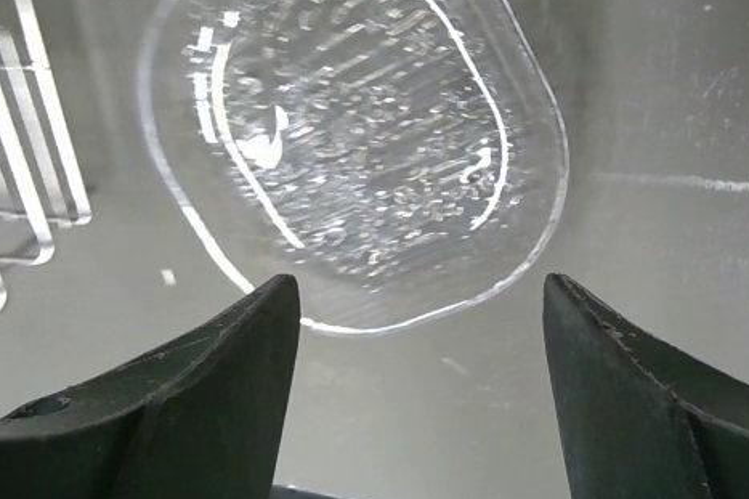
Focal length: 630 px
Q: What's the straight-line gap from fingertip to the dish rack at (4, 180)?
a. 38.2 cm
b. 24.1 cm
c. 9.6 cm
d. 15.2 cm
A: b
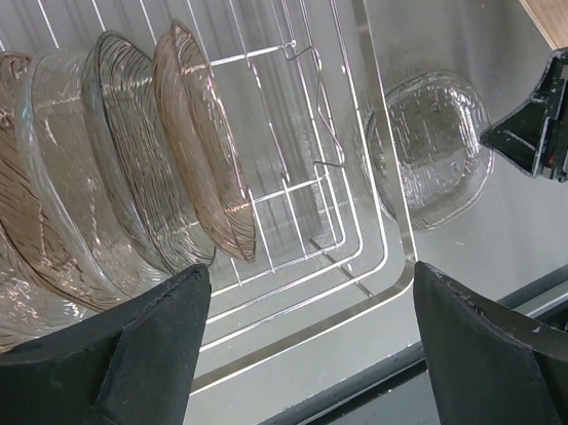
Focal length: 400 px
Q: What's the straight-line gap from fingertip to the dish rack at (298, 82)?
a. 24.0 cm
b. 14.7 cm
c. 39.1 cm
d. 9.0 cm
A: a
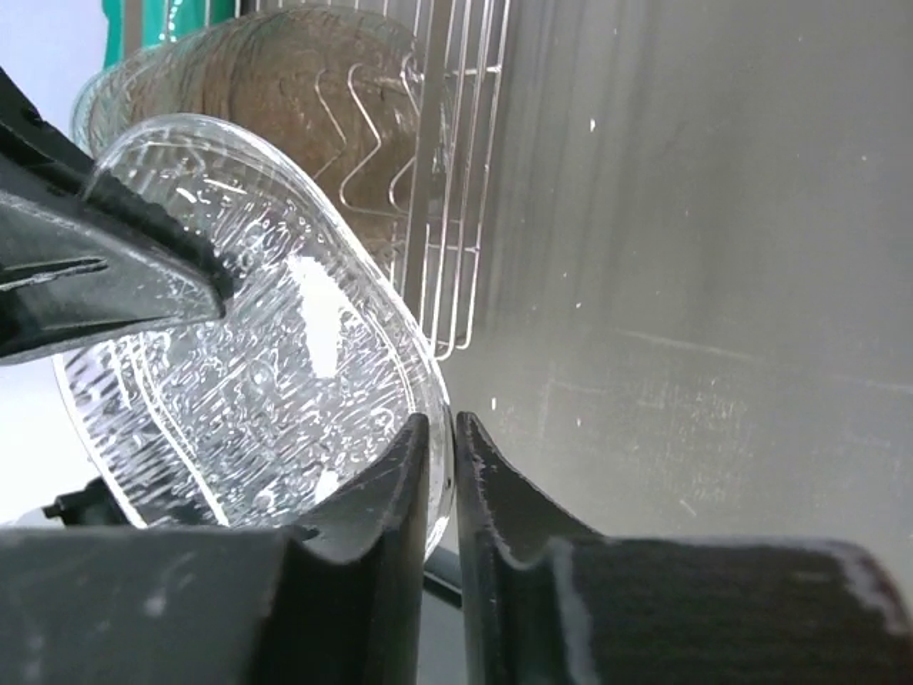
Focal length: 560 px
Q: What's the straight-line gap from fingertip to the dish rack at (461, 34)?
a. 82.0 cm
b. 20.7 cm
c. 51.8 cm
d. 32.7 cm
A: d
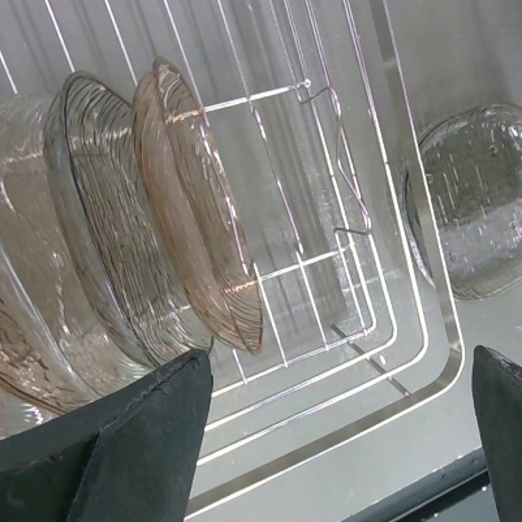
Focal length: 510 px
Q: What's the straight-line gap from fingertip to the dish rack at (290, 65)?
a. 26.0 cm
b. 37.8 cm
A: a
